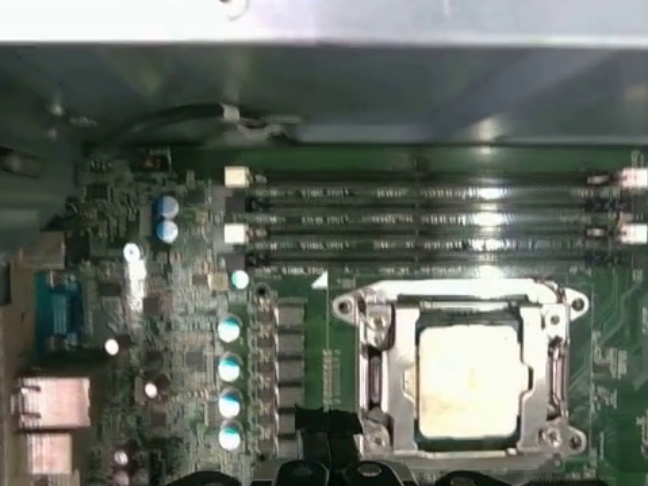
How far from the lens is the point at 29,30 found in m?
0.057

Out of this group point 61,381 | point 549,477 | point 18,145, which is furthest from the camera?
point 549,477

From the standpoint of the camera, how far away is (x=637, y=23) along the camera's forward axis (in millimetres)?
64

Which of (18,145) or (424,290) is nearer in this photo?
(18,145)

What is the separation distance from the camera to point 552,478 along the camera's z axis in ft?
0.743

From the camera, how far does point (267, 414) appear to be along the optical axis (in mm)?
214

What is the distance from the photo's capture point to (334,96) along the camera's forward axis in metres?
0.151

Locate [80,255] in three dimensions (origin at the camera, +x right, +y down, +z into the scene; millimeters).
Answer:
(-93, 5, 198)

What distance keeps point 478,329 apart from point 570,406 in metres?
0.055

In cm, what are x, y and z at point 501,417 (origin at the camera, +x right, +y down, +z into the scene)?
(6.9, 6.8, 21.5)

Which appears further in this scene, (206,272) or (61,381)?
(206,272)

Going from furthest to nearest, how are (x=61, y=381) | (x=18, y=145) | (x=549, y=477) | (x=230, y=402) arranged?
(x=549, y=477), (x=230, y=402), (x=61, y=381), (x=18, y=145)

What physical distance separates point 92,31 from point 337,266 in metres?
0.163

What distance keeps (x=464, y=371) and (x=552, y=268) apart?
55 millimetres

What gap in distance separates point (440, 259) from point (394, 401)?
0.192 ft

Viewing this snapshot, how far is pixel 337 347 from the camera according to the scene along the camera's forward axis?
0.216 metres

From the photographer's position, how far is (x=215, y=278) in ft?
0.683

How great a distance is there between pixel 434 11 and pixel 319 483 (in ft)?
0.283

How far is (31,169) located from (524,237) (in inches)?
7.00

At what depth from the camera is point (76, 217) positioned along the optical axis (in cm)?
20.4

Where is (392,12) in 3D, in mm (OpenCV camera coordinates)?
(8, -26, 61)

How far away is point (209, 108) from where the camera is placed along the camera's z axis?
15.4cm
